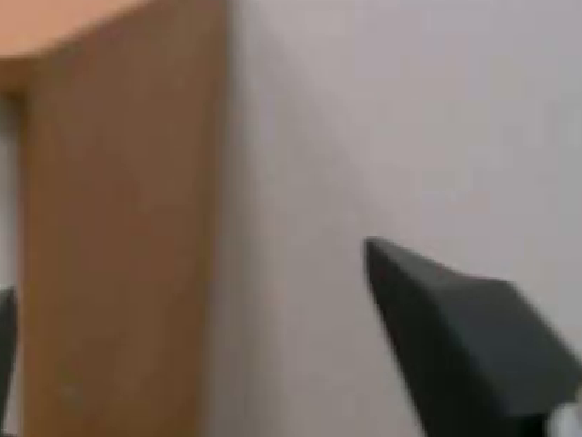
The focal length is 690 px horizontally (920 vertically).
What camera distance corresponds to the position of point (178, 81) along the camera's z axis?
490 millimetres

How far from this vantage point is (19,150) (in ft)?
0.99

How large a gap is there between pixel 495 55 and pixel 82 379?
0.36m

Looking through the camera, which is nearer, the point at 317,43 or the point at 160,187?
the point at 160,187

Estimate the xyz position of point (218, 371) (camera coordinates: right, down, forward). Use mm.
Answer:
(-75, 115, 690)

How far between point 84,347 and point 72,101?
12.0 cm

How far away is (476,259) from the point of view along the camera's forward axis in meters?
0.61

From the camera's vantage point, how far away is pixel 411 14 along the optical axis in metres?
0.56

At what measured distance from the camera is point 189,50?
501 mm

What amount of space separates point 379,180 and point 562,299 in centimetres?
15.8

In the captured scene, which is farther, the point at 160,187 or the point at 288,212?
the point at 288,212

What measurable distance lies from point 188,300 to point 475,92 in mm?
265

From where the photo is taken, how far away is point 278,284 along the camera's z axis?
64.9 centimetres

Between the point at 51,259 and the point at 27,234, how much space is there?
2.7 cm

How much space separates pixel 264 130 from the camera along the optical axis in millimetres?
612

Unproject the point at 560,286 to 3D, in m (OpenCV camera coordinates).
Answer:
(0.209, 0.040, 0.597)

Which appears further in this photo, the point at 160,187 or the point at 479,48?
the point at 479,48

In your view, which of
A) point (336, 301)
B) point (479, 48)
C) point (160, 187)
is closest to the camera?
point (160, 187)

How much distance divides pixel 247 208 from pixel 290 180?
0.149 ft

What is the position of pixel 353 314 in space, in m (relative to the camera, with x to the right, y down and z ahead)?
(0.053, 0.065, 0.643)

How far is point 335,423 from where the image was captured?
67.7cm

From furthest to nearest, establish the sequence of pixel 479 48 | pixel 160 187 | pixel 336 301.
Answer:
1. pixel 336 301
2. pixel 479 48
3. pixel 160 187

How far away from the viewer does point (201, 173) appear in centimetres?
57.8
